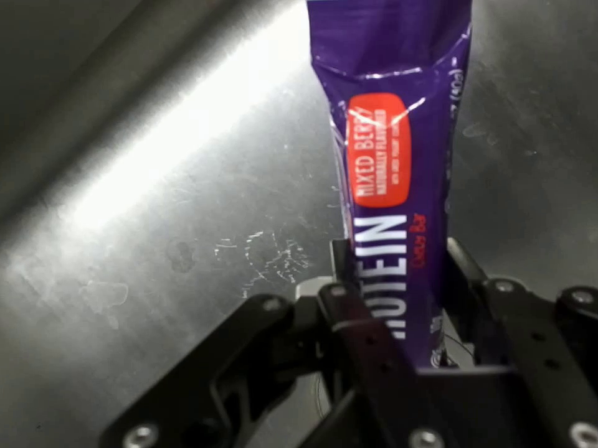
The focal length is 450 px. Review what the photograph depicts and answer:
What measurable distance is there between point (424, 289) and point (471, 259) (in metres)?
0.018

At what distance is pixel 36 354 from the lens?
32.0 centimetres

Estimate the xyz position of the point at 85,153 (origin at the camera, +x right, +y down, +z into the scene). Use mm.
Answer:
(-134, -44, 289)

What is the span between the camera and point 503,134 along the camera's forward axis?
0.796 feet

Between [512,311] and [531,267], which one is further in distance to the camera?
[531,267]

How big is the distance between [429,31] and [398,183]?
0.043 m

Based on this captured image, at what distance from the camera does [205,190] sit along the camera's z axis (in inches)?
11.24

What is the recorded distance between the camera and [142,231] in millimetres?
300

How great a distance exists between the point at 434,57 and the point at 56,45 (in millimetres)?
189

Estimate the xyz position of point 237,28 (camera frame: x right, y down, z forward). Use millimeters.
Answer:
(-34, -108, 252)

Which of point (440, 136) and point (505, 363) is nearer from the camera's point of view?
point (505, 363)

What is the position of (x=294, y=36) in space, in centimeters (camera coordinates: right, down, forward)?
(-0.2, -10.4, 25.0)

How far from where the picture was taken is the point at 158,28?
0.818ft

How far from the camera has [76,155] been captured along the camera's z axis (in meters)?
0.289

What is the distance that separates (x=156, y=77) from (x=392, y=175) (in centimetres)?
18.6

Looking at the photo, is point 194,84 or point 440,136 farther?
point 194,84

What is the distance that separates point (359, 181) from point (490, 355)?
0.196ft

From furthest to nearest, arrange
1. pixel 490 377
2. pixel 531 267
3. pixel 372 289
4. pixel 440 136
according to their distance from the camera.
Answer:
pixel 531 267 > pixel 372 289 > pixel 440 136 > pixel 490 377

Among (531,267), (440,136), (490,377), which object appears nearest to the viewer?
(490,377)

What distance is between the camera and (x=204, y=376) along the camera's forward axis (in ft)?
0.312

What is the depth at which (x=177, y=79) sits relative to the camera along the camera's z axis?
10.48 inches

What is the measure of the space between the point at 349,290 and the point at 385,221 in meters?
0.027

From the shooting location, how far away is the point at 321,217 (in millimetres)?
277
